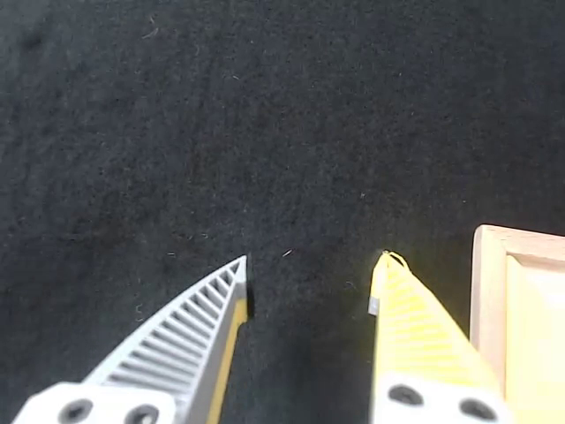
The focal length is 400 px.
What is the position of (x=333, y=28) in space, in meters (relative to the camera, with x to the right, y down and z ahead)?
(0.028, -0.083, 0.188)

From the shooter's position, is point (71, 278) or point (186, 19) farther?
point (186, 19)

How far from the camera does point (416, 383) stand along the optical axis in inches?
2.97

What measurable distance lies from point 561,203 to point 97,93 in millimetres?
201

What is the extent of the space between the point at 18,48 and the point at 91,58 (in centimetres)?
3.9

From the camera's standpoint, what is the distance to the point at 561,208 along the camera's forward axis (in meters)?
0.16

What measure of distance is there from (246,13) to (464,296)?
15.8cm

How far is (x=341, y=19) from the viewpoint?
189 mm

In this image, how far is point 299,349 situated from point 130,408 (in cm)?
8.4

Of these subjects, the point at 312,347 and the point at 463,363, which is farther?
the point at 312,347

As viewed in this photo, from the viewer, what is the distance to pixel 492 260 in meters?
0.15

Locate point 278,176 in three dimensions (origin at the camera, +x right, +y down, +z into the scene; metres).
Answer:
(0.002, -0.013, 0.166)

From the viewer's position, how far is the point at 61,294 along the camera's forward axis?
156 millimetres

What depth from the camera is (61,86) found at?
18.6cm

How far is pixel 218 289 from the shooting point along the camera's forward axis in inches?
4.56

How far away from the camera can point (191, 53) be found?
18.8 cm

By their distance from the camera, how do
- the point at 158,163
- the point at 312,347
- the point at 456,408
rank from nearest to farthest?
the point at 456,408 → the point at 312,347 → the point at 158,163

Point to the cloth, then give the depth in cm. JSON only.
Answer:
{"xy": [266, 132], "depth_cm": 17.2}
